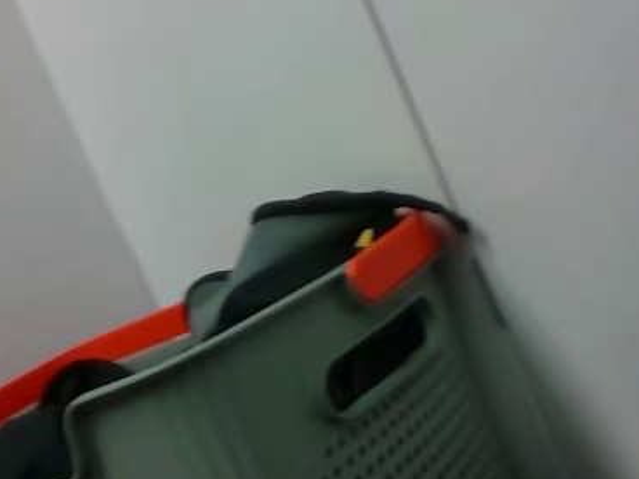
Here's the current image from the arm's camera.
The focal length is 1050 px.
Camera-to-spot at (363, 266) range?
0.528 m
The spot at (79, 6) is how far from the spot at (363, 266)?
0.423 m
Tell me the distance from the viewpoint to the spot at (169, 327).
0.790 m
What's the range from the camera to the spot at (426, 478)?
0.557 m
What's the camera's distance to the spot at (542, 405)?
0.625 m
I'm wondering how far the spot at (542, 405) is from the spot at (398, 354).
0.114 m
